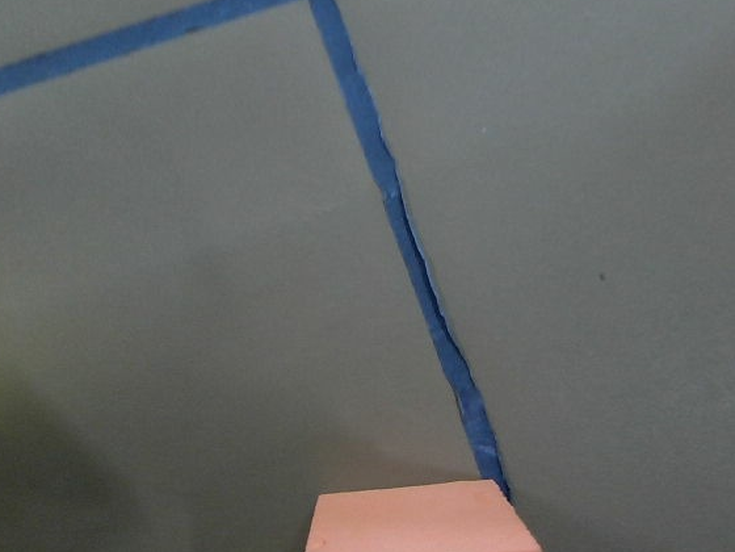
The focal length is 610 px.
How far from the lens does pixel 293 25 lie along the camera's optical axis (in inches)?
8.69

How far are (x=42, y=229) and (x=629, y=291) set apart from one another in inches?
8.25

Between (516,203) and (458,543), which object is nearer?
(458,543)

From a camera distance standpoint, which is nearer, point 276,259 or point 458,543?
point 458,543

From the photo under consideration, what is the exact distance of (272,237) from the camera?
0.713 feet

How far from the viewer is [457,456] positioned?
216 millimetres

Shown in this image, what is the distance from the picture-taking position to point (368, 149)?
220mm

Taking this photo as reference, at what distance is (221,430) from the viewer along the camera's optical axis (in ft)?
0.702

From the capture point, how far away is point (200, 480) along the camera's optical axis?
0.213 metres

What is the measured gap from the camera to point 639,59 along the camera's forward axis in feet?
0.736

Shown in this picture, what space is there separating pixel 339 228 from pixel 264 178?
3.2cm

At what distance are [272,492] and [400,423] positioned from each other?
5.0 cm

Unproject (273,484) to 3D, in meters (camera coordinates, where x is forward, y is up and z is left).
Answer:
(0.214, -0.072, 0.032)

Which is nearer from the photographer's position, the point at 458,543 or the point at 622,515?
the point at 458,543

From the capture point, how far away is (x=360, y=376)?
21.6cm

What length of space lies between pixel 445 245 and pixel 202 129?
9.6 centimetres

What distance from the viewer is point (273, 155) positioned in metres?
0.218

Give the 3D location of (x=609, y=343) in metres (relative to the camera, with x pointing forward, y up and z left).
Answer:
(0.219, -0.024, -0.088)

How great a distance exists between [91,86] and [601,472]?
0.228 m

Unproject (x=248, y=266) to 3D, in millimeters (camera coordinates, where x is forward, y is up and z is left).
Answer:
(217, 3, 42)

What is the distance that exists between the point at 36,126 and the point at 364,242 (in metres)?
0.122
